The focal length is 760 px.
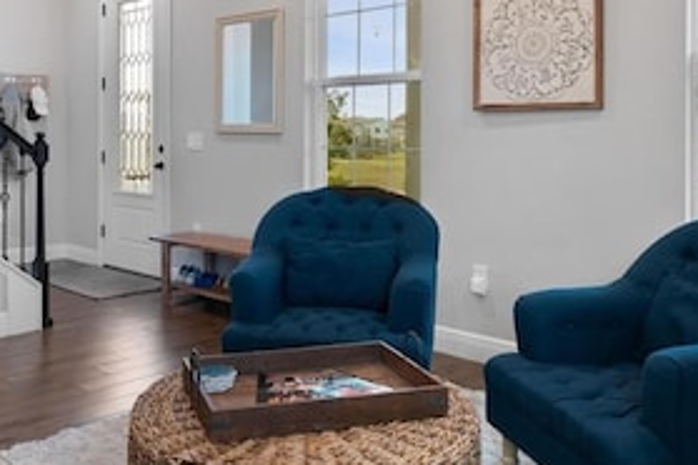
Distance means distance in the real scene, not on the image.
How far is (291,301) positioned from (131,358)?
1201 millimetres

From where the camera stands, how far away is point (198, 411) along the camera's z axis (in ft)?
6.27

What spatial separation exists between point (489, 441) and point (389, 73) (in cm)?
216

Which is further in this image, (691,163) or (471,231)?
(471,231)

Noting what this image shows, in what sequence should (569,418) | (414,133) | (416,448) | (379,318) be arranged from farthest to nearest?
1. (414,133)
2. (379,318)
3. (569,418)
4. (416,448)

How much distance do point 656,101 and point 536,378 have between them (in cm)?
151

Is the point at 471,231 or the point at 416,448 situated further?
the point at 471,231

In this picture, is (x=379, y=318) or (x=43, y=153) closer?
(x=379, y=318)

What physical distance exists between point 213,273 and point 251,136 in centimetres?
96

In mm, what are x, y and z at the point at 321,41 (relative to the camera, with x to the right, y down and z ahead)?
(-178, -1216, 4714)

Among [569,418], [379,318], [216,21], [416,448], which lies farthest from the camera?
[216,21]

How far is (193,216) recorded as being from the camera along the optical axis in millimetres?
5627

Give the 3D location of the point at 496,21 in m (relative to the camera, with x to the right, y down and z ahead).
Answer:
(0.73, -1.06, 3.76)

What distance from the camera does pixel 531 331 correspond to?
263 centimetres

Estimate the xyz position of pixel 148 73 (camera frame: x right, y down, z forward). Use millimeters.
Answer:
(-1628, -1292, 5982)

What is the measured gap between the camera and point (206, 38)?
17.5 feet

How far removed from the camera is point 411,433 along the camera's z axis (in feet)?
6.07

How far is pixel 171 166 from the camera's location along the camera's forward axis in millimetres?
5764

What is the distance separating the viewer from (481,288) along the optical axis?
3985 millimetres

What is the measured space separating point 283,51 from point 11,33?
10.1ft

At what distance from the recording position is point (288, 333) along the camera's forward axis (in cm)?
289

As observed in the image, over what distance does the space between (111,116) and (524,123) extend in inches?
157

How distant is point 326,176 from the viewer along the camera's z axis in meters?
4.83
